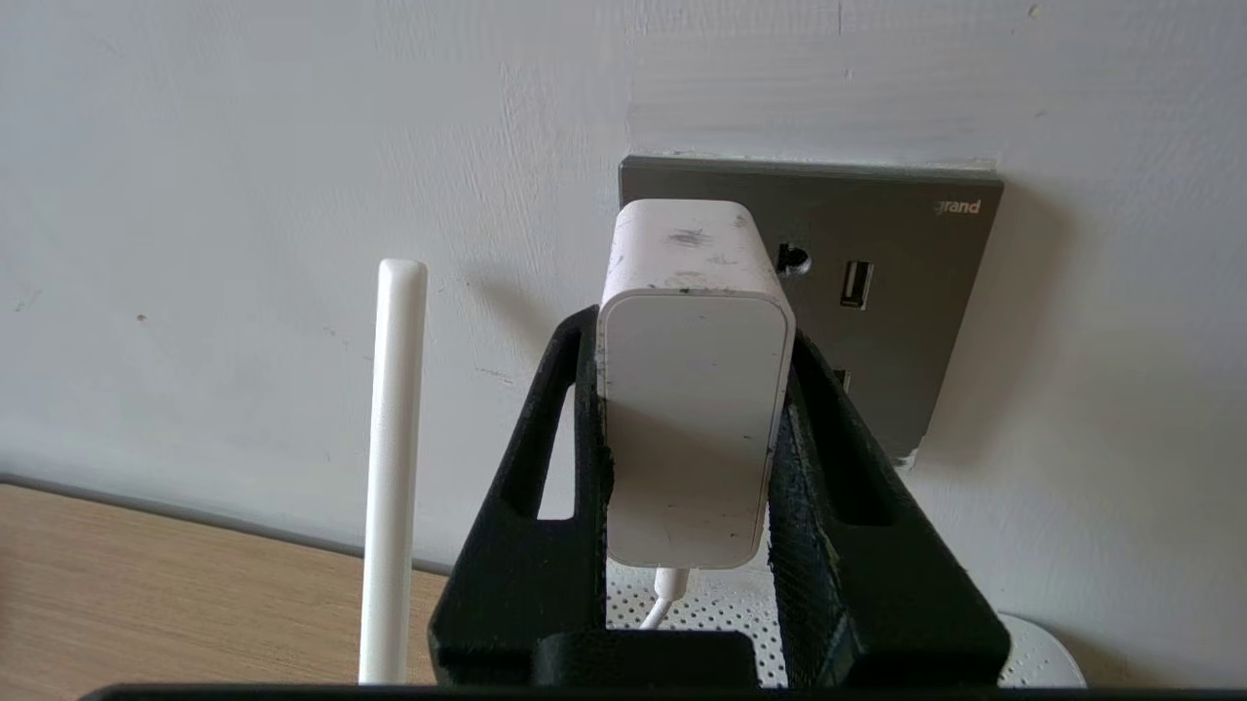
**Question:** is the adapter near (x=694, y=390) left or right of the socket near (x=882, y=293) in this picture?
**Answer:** Left.

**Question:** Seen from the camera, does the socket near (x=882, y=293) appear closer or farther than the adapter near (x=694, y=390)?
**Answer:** Farther.

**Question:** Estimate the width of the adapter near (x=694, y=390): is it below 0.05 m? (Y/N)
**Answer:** Y.

